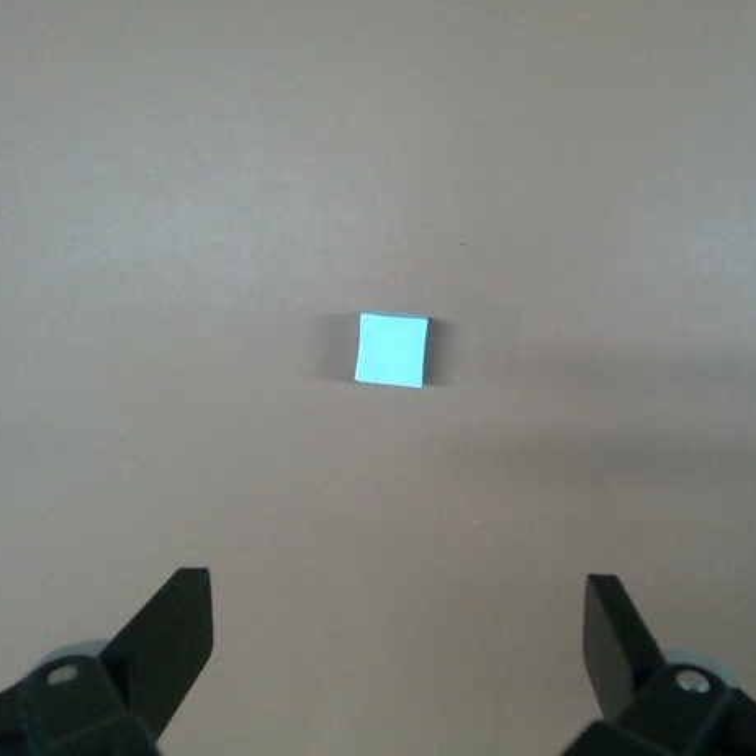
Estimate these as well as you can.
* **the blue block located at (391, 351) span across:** 5.7 cm
